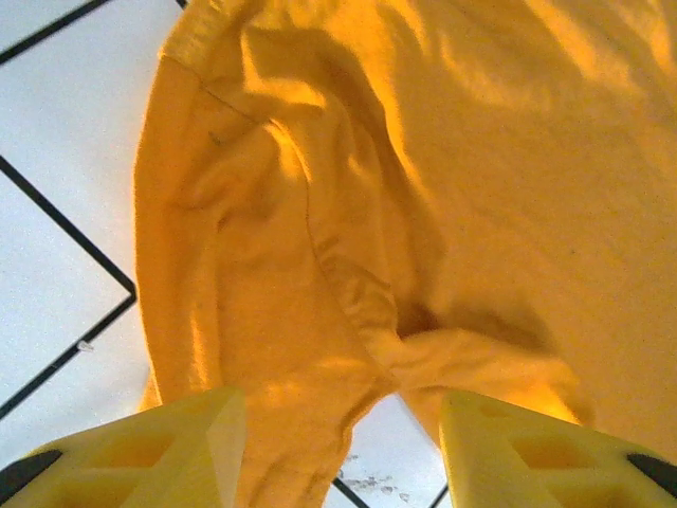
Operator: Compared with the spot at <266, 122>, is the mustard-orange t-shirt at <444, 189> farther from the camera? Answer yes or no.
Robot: Yes.
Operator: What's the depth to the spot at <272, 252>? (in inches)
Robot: 7.8 inches.
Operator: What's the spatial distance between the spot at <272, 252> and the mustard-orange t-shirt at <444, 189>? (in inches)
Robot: 4.2 inches.
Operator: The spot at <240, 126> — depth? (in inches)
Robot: 7.6 inches.
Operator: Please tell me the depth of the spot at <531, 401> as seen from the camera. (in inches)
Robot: 9.8 inches.
